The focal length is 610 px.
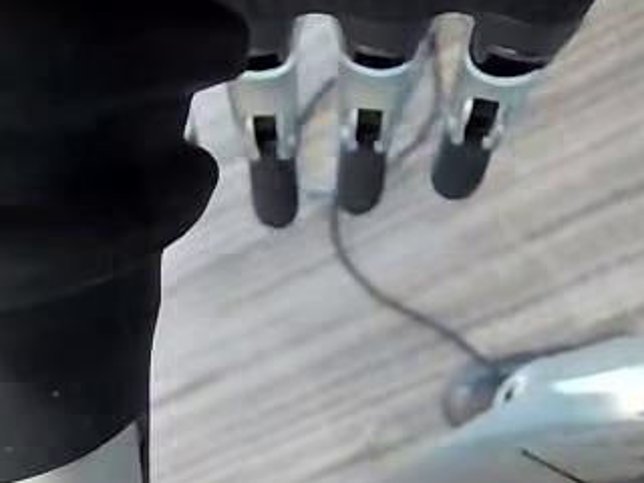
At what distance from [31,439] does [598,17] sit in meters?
0.63

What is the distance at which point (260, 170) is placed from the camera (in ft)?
0.58

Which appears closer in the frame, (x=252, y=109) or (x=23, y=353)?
(x=23, y=353)

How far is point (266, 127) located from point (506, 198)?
446 millimetres

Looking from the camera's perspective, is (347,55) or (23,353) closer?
(23,353)

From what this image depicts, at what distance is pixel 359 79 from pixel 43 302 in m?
0.11

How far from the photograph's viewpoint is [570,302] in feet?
1.74

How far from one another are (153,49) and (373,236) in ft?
1.79

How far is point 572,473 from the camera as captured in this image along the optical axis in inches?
6.42

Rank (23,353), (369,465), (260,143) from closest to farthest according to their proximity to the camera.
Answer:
(23,353) < (260,143) < (369,465)

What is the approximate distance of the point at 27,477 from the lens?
76mm

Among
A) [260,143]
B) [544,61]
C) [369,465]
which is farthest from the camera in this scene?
[369,465]

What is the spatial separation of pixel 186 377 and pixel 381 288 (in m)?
0.22

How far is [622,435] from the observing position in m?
0.19

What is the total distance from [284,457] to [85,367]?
1.762 feet

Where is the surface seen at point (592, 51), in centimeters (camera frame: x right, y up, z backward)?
(25.2, 17.5, -57.7)

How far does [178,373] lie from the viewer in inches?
24.77

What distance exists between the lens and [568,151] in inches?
22.16

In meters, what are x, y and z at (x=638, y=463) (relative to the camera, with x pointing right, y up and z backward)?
(0.093, -0.065, -0.168)

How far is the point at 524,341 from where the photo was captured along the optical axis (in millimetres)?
535

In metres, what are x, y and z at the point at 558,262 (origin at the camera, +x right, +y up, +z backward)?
(0.214, -0.019, -0.542)

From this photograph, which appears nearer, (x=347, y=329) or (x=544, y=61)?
(x=544, y=61)

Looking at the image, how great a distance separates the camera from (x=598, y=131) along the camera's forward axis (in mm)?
559
